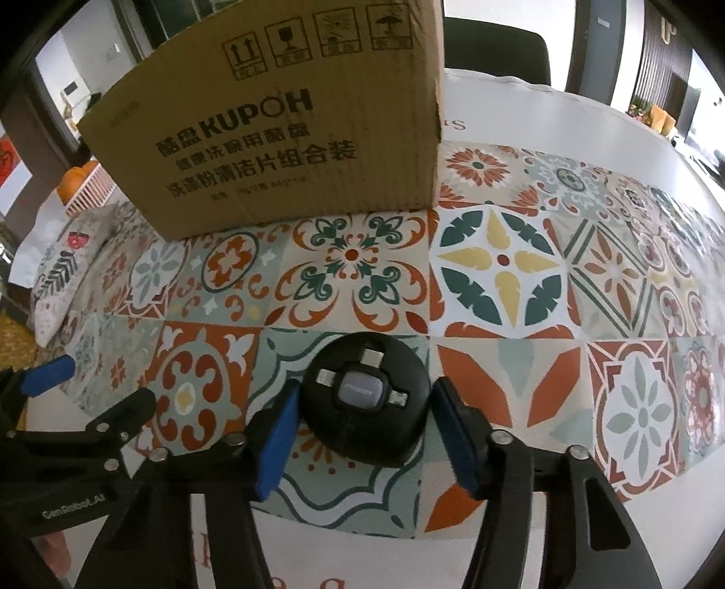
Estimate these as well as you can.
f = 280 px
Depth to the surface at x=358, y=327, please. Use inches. About 5.6 inches
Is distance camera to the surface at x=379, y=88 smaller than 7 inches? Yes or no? Yes
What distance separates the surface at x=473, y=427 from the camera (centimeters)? About 8.0 centimeters
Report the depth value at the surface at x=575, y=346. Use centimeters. About 12.0 centimeters
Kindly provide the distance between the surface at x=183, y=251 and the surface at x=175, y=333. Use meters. About 0.079 meters
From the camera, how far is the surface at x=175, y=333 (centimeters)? About 15.9 centimeters
